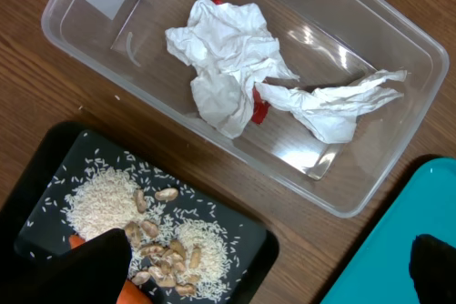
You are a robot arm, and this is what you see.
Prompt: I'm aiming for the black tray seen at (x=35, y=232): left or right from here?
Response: Pretty sure it's left.

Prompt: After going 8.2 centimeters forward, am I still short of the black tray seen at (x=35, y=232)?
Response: yes

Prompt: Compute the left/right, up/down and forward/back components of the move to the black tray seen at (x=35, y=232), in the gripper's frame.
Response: Shift 26.7 centimeters to the left, 16.5 centimeters down and 17.9 centimeters forward.

